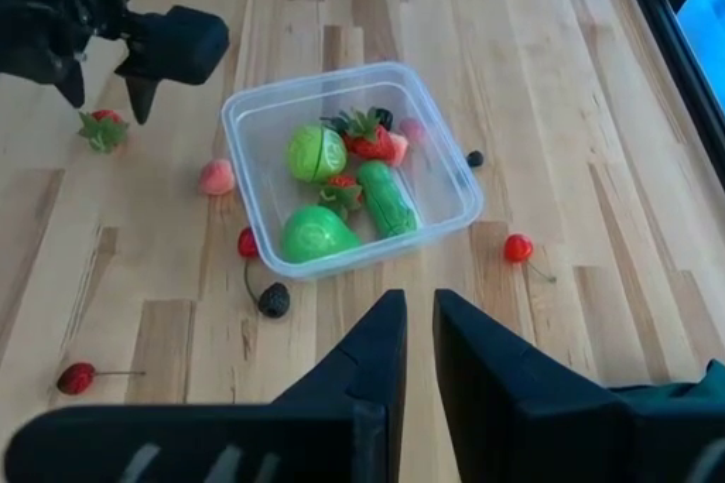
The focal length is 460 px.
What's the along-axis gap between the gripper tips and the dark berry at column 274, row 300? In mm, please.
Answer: 214 mm from the fingertips.
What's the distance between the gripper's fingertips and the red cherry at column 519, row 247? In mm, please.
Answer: About 299 mm.
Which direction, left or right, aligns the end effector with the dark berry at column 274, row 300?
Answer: Easy: left.
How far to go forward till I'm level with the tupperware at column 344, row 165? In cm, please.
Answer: Estimated 30.0 cm.
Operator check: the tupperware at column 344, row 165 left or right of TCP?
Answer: The tupperware at column 344, row 165? left.
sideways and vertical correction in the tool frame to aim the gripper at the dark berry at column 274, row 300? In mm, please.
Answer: To line the gripper up with the dark berry at column 274, row 300 in its own frame, it should move 90 mm to the left and 117 mm down.
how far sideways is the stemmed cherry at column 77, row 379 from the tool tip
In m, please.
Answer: That's 0.218 m to the left.
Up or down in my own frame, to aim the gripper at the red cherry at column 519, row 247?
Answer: For pointing at the red cherry at column 519, row 247, the required vertical shift in the end effector's frame is down.
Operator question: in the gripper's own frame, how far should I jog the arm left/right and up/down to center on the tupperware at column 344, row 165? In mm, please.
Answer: Move 41 mm to the left and 32 mm down.
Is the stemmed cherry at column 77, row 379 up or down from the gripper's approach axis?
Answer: Go down.
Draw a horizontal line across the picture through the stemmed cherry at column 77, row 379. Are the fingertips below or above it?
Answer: In the picture, the fingertips are above the stemmed cherry at column 77, row 379.
